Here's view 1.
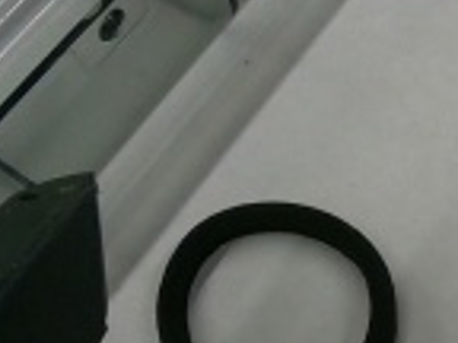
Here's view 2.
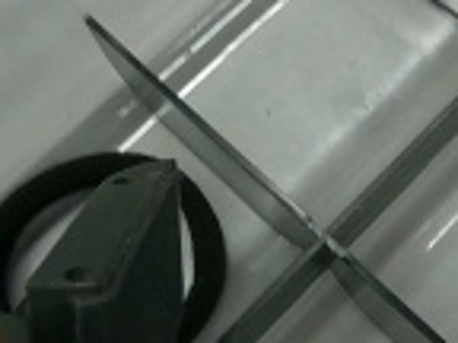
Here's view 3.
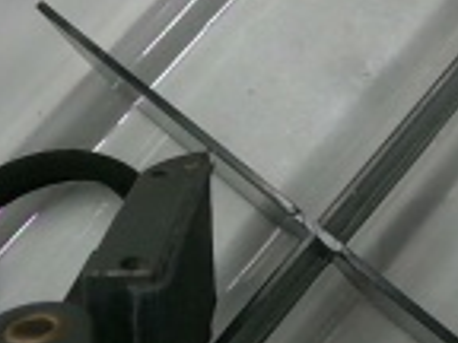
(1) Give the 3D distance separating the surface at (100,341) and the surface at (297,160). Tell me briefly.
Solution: 0.06 metres
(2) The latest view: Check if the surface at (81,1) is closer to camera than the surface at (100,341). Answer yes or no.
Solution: no
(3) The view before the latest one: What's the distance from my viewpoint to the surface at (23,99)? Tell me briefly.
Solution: Estimated at 0.15 metres.
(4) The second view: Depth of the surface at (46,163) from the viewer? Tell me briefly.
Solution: Estimated at 0.15 metres.
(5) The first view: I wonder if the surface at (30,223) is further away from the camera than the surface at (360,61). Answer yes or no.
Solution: no
